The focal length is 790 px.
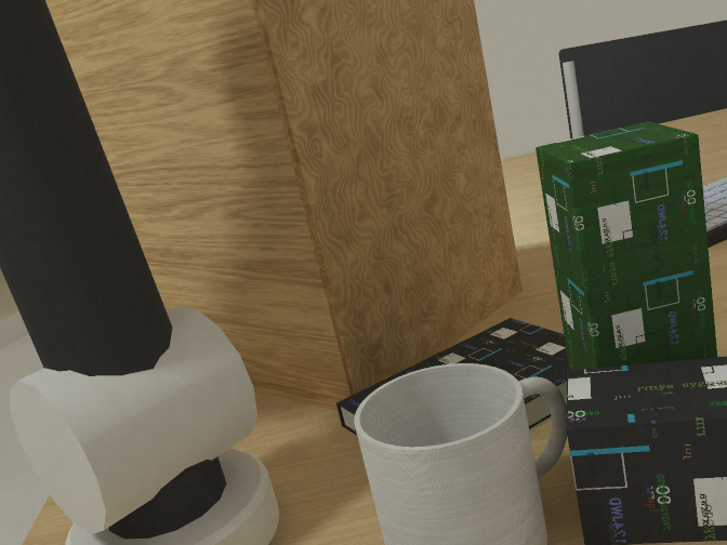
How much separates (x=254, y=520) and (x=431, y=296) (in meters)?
0.277

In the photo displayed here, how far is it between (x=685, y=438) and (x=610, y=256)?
109 millimetres

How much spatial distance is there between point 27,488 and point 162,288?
174.6 centimetres

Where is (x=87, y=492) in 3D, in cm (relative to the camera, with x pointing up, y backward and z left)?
(-11.9, -43.4, 14.9)

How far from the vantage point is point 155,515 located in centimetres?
46.2

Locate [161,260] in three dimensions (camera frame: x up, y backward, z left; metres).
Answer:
(0.011, -0.729, 0.184)

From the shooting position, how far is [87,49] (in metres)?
0.680

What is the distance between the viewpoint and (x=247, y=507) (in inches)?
18.64

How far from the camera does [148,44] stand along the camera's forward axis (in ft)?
2.043

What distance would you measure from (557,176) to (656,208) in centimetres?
5.8

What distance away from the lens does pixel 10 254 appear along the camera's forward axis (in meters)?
0.427

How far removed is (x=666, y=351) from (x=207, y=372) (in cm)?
27.2

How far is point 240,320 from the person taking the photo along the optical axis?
68.3cm

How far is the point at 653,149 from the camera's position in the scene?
42.4 cm

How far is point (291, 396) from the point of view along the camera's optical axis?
2.217ft

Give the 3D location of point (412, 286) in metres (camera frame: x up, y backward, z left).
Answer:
(-0.011, -0.667, -0.042)

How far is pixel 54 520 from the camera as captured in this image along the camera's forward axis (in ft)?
1.902

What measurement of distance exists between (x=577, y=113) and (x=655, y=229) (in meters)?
1.556
